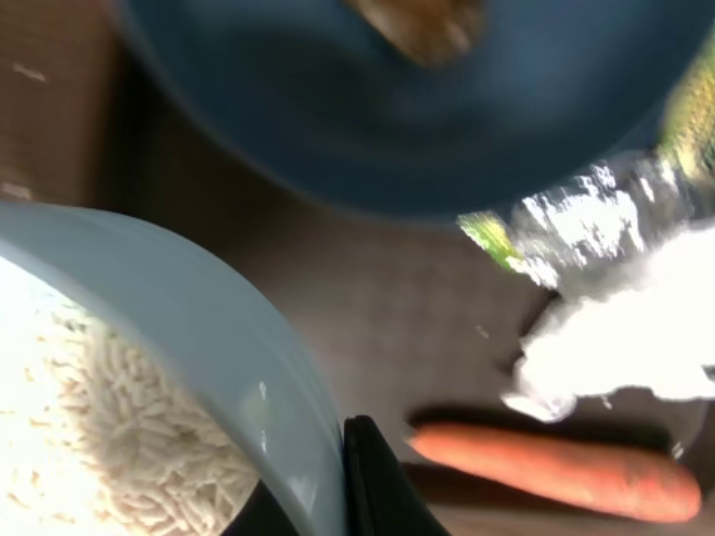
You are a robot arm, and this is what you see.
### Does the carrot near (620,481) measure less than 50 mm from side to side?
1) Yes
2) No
1

